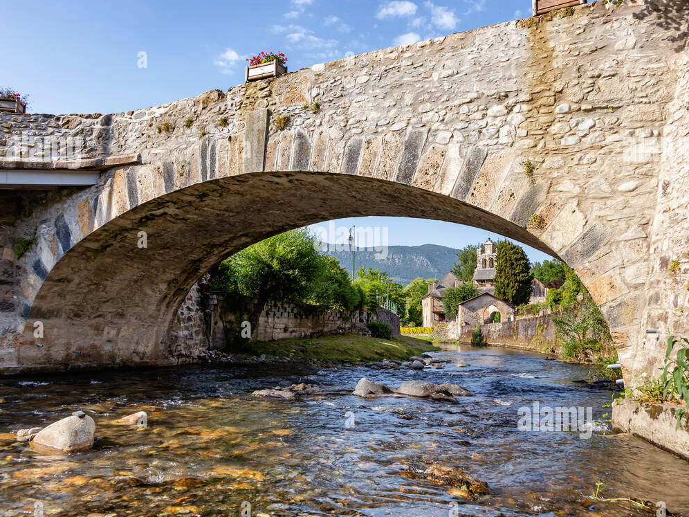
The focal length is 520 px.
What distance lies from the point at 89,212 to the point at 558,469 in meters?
7.58

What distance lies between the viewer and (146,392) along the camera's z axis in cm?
772

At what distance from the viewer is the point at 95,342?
10.4 m

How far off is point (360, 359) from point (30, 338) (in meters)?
9.45

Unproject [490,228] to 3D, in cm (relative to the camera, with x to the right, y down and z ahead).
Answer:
(193, -40, 685)

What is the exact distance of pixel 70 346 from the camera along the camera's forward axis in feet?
32.5

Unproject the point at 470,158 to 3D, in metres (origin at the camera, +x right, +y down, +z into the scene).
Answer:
(1.33, -1.05, 5.48)

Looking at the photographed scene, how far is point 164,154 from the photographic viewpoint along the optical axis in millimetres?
7655

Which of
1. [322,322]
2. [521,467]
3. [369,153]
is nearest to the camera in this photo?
[521,467]

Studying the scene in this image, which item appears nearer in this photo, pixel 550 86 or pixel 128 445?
pixel 128 445

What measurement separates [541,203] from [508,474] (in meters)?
2.69

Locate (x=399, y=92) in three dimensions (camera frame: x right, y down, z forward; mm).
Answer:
(632, -1903, 5993)

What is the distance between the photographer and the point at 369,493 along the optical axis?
315 cm

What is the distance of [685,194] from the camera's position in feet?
14.1

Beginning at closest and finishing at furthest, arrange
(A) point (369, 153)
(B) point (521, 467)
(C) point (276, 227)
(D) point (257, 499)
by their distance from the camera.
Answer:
(D) point (257, 499)
(B) point (521, 467)
(A) point (369, 153)
(C) point (276, 227)

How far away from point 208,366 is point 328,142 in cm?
769

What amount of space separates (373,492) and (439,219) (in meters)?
5.04

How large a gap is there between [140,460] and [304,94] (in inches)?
183

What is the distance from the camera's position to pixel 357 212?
872 centimetres

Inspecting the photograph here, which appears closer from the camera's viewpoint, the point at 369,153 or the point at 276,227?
the point at 369,153

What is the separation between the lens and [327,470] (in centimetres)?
364

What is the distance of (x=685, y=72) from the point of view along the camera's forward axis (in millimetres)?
4695

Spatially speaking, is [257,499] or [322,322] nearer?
[257,499]
